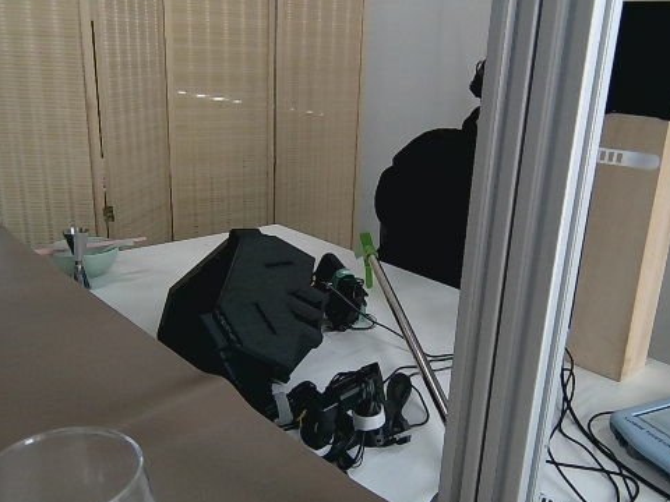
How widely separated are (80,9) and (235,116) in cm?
69.6

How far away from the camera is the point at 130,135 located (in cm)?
193.0

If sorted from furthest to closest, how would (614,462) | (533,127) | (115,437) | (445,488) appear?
(614,462) > (445,488) > (533,127) > (115,437)

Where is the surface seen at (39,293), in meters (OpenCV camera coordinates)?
(-0.430, 0.062, 0.955)

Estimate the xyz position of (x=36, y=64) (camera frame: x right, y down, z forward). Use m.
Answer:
(-0.760, -0.476, 1.683)

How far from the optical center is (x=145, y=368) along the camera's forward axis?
29.48 inches

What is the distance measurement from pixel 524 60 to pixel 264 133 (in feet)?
6.79

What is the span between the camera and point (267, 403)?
32.14 inches

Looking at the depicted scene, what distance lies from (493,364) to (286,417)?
468mm

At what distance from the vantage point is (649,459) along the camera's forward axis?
2.431 feet

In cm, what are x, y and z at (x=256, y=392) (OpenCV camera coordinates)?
(-9.9, 17.8, 80.9)

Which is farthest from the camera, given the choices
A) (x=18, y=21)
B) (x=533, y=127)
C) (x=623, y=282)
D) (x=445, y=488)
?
(x=18, y=21)

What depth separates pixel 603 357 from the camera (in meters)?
0.98

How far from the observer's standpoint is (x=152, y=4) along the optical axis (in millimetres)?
1990

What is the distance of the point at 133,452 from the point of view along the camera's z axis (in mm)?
273

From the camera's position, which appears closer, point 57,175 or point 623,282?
point 623,282

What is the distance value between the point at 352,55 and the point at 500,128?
2208 mm

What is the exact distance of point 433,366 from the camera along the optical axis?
3.266 feet

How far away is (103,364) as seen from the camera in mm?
757

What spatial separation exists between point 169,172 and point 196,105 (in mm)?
241

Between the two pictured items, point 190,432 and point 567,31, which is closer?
point 567,31

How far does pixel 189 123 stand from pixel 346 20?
0.72 meters

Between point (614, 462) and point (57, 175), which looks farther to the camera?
point (57, 175)
